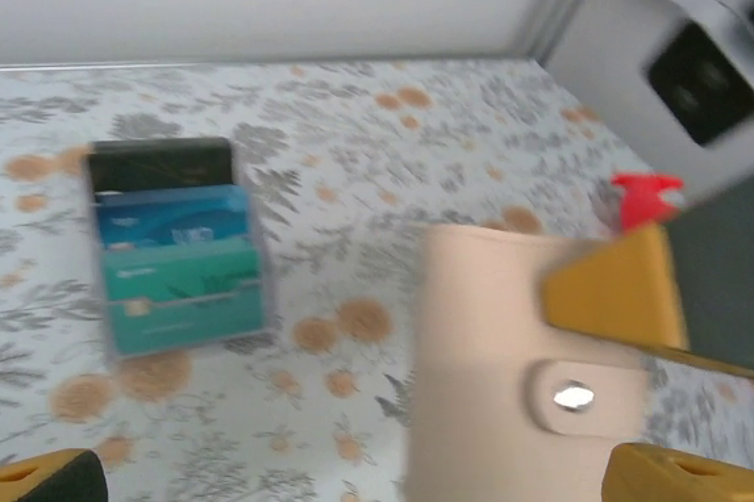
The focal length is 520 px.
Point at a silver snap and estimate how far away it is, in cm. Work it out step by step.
Position in the image: (574, 397)
Opposite edges: (558, 389), (591, 405)
Size in pixels = √((591 - 558)² + (405 - 389)²) = 37 px
True size ≈ 1.2 cm
Depth = focal length · true size / size in pixels = 520 · 1.2 / 37 = 16.9 cm
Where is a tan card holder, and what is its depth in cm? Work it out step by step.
Position in the image: (527, 404)
Opposite edges: (415, 391), (644, 410)
Size in pixels = √((644 - 415)² + (410 - 391)²) = 230 px
True size ≈ 7.2 cm
Depth = focal length · true size / size in pixels = 520 · 7.2 / 230 = 16.3 cm
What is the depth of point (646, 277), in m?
0.144
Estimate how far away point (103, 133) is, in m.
0.432
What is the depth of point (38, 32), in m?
0.493
